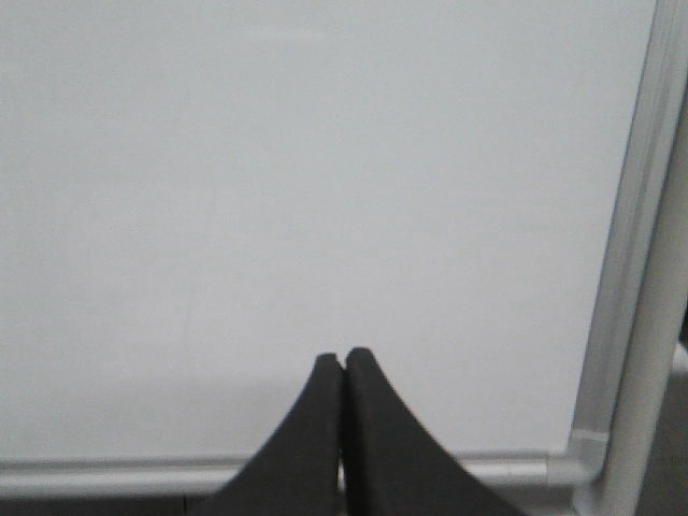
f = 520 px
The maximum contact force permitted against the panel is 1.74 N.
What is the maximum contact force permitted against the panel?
The maximum permitted contact force is 1.74 N.
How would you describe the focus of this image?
The image is somewhat soft and blurry, with little fine detail visible.
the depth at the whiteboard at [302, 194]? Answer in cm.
The whiteboard at [302, 194] sits about 29.8 cm away.
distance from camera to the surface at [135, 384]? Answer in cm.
Estimated at 32.2 cm.
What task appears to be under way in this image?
Possibly approaching or wiping a whiteboard; unclear.
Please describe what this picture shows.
The picture shows a large, blank, pale panel resembling a whiteboard with a grey frame along its bottom and right side, and a dark, pointed gripper in the foreground.
